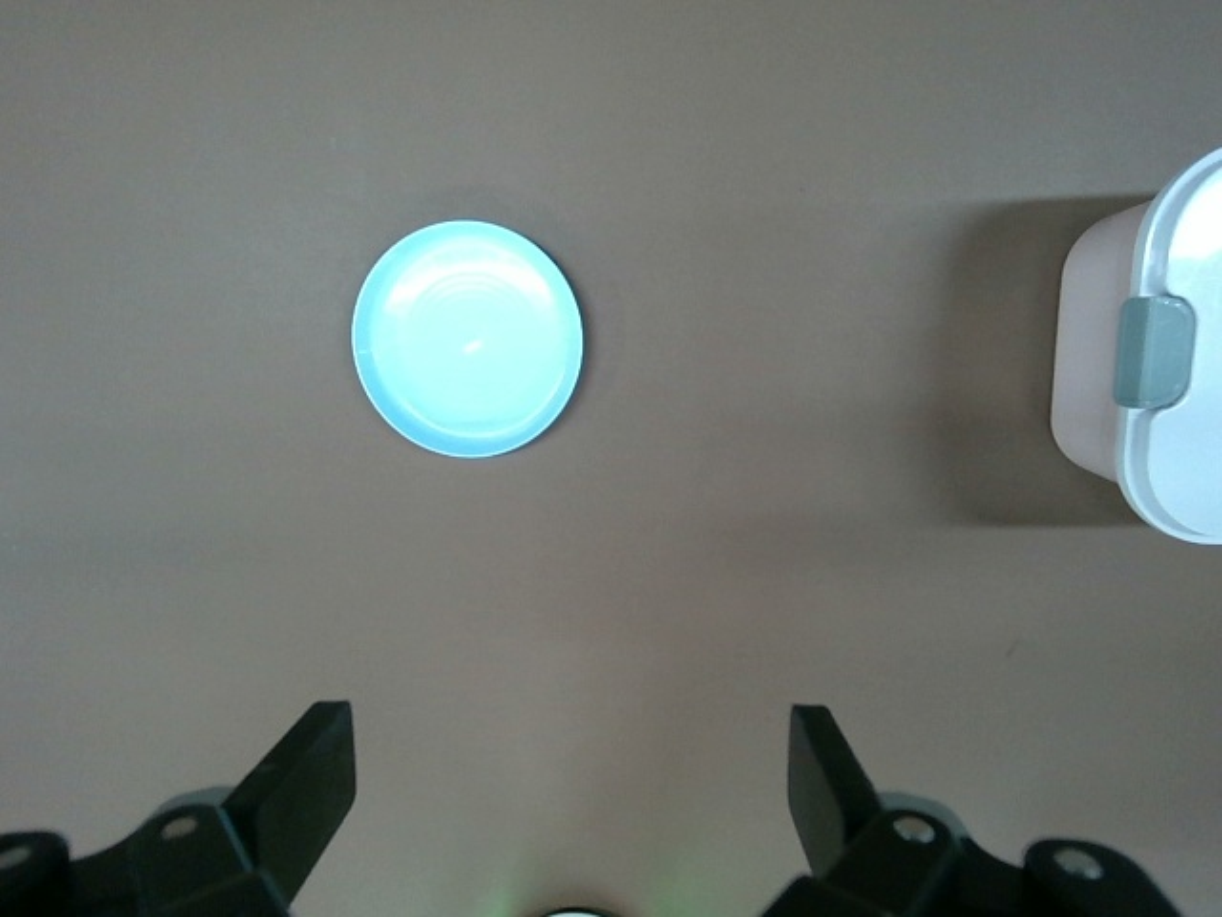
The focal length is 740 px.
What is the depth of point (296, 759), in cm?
12.5
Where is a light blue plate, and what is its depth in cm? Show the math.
Pixel: (468, 319)
Endpoints: (467, 222), (467, 457)
Size in pixels = 457 - 222 = 235 px
Real size ~ 18.6 cm
Depth = focal length * real size / size in pixels = 740 * 18.6 / 235 = 58.6 cm
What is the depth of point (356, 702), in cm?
66.9
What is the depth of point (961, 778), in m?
0.654
